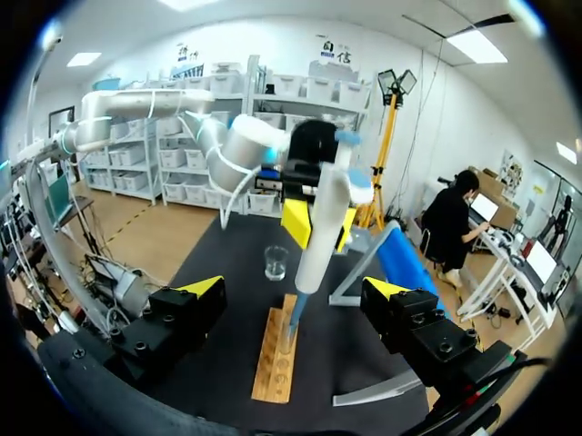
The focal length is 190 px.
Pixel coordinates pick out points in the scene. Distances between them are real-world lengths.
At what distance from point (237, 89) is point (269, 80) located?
412mm

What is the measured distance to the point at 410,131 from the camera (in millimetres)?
2028

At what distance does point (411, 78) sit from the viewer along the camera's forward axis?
114.5cm

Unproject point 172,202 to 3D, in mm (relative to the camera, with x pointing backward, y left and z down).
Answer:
(-2295, 1715, -137)

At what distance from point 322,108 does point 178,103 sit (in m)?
1.826

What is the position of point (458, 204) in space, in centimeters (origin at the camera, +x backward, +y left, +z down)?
(-108.4, -126.8, -5.4)

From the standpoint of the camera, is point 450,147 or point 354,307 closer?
point 354,307

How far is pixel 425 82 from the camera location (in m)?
1.675

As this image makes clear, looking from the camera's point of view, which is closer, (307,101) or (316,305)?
(316,305)

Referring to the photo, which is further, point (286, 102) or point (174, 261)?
point (286, 102)

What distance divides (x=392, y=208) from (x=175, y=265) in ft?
9.072

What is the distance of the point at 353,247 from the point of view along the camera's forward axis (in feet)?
2.178

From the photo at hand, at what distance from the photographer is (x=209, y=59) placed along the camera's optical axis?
5.702 feet

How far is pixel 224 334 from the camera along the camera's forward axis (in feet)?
1.173

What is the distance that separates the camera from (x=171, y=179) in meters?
2.212

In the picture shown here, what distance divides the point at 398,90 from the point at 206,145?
169.3 centimetres

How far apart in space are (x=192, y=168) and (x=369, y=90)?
2.090 m

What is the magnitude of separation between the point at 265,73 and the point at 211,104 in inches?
69.66

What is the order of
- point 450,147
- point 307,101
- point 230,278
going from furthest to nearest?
point 450,147, point 307,101, point 230,278

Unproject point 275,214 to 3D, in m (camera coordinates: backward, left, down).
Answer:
(-2.174, 0.225, 0.033)

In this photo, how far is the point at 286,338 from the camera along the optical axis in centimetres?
25.9

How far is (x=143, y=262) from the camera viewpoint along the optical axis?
51.99 inches

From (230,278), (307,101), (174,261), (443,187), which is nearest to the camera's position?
(230,278)
